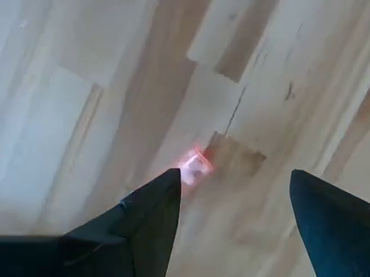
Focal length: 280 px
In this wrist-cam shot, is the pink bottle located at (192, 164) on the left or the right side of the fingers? Left.
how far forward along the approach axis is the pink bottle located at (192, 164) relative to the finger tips 4.3 inches.
